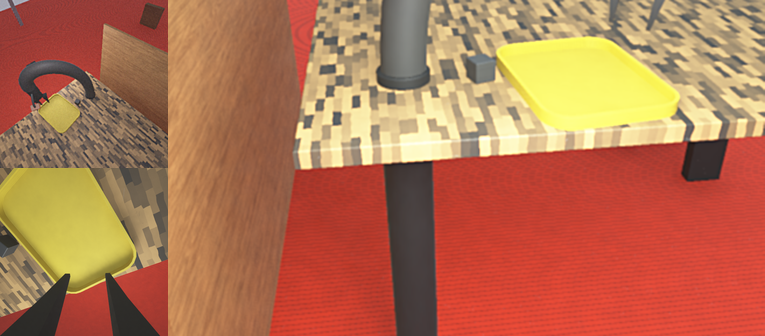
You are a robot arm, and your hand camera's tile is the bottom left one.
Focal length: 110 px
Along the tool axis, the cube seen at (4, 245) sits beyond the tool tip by 4.2 inches.
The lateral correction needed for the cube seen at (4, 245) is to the left.
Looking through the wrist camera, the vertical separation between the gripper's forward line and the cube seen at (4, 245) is 0.2 inches up.
